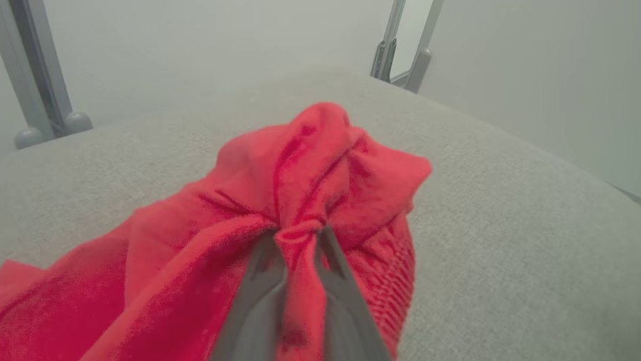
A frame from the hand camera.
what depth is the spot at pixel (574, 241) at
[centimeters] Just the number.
32.1
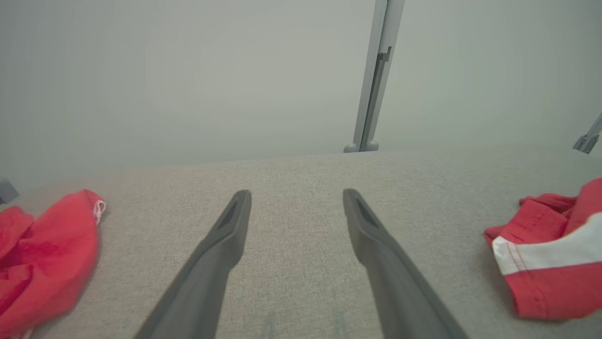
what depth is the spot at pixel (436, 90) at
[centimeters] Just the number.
67.2
